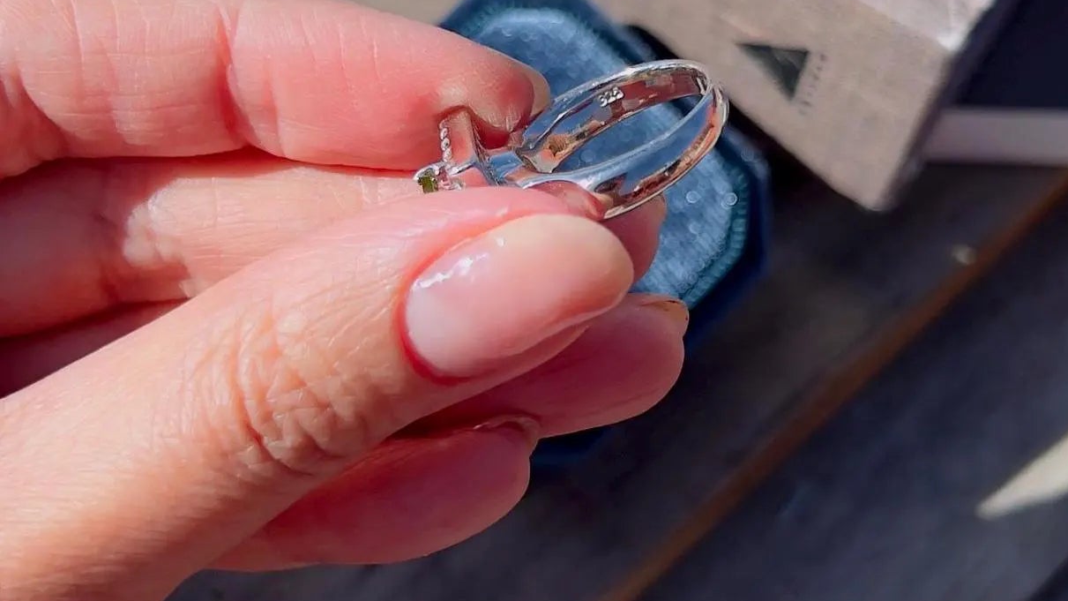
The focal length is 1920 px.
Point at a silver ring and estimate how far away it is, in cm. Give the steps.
Position in the image: (585, 125)
Edge pixels: (415, 176), (726, 113)
Apparent size = √((726 − 415)² + (176 − 113)²) = 317 px
Real size ≈ 2.4 cm
Distance from the camera = focal length × real size ÷ apparent size = 1920 × 2.4 ÷ 317 = 14.5 cm
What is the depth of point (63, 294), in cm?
16.3
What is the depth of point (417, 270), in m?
0.124
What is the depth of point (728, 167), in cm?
16.8
